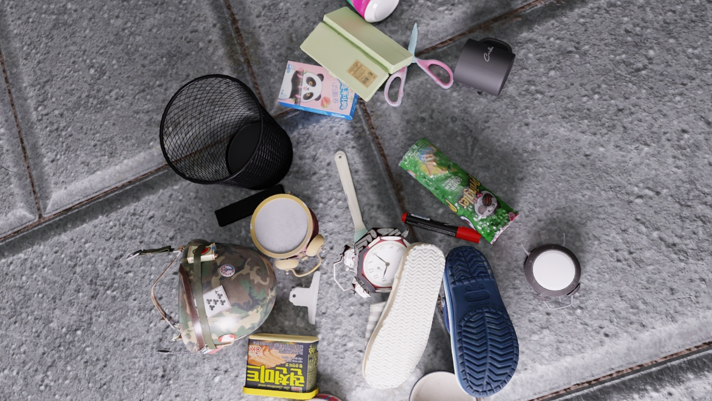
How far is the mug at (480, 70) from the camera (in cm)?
93.1
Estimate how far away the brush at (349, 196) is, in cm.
98.0
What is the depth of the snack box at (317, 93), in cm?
100.9
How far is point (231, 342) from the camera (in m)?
0.975
